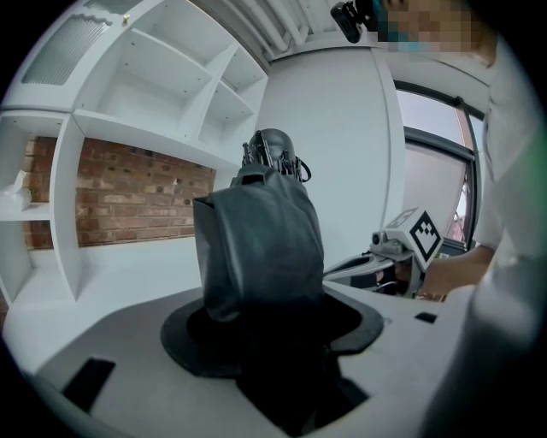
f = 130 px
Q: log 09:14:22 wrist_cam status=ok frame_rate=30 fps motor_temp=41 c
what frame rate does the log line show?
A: 30 fps
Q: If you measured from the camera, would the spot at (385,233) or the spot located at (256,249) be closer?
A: The spot located at (256,249)
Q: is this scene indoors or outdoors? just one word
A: indoors
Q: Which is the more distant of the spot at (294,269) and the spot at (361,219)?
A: The spot at (361,219)
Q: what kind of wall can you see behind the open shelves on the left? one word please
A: brick
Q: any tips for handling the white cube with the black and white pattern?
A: hold it by its edges so you don't smudge or cover the printed pattern.
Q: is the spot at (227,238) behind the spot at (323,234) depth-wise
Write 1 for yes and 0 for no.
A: 0
